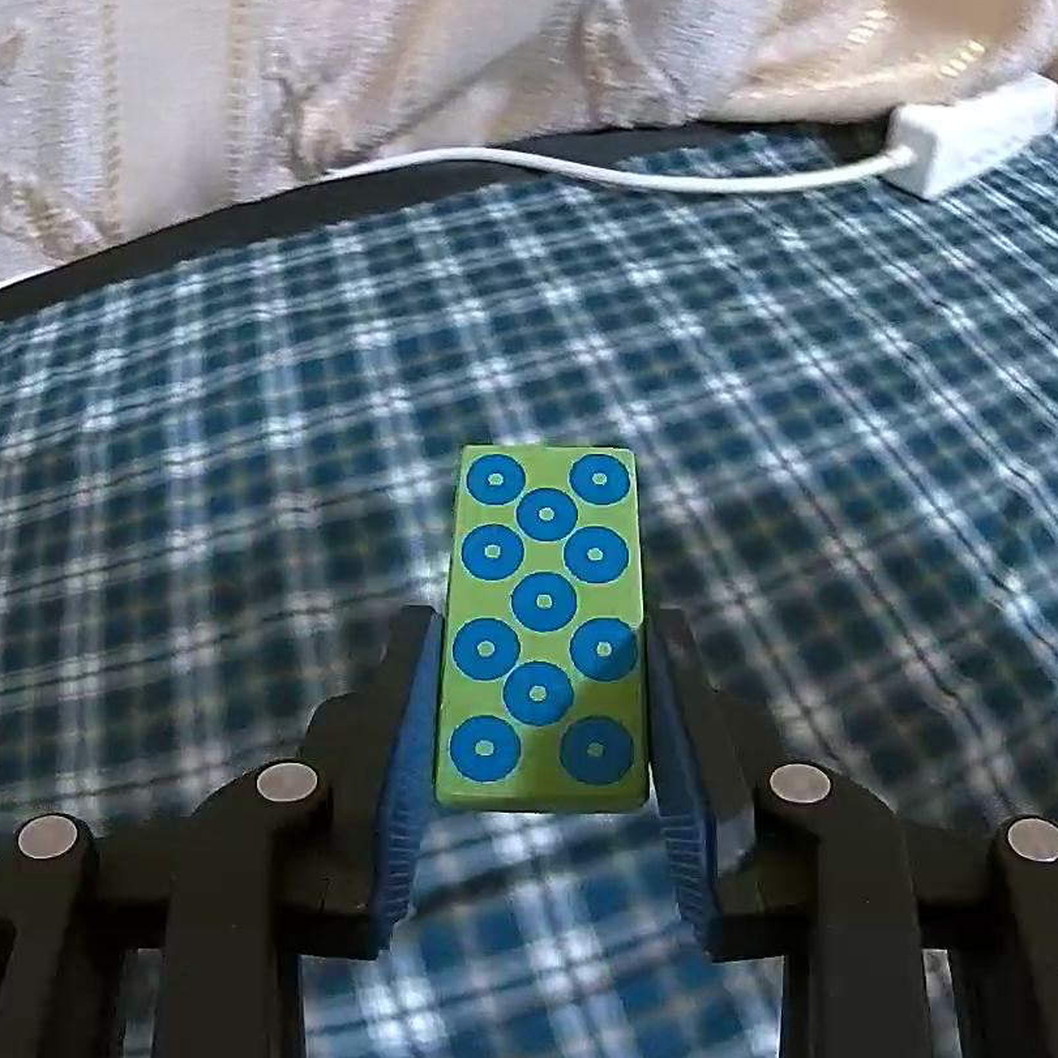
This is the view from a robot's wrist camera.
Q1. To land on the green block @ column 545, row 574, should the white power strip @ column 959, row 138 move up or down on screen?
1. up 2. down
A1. 2

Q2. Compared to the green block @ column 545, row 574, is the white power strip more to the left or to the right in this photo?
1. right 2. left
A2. 1

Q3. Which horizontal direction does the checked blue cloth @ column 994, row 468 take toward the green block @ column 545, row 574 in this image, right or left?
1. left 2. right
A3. 1

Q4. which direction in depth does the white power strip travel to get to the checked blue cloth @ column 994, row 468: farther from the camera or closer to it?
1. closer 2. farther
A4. 1

